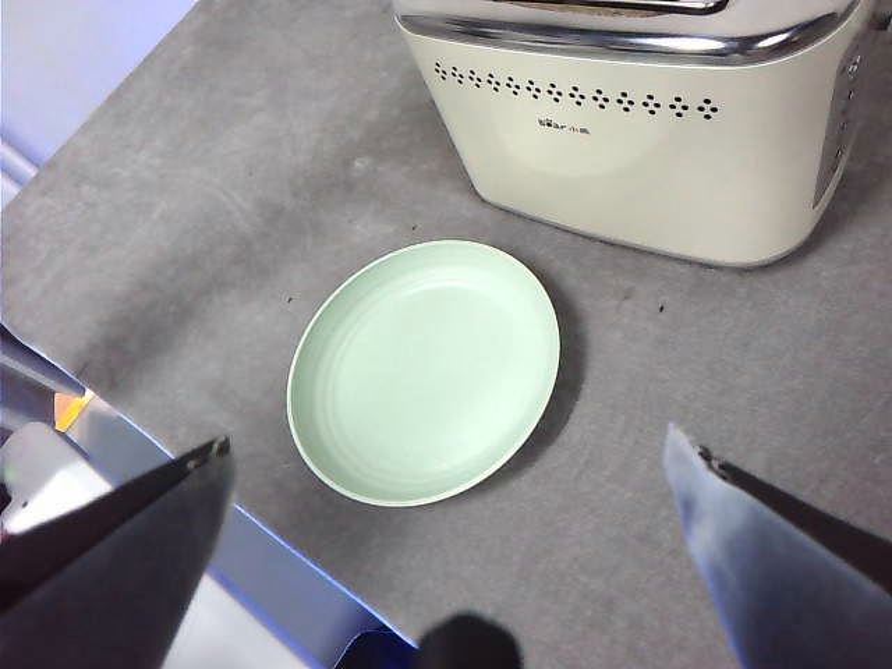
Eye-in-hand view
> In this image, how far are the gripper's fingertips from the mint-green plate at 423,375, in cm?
31.1
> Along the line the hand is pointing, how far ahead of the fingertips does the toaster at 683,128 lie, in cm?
21.2
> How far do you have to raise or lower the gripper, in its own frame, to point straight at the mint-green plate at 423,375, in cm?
down: 11.7
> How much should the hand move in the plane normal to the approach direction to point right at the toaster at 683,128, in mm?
right: 112, then up: 53
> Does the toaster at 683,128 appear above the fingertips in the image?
yes
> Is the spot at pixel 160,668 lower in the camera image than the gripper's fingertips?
yes
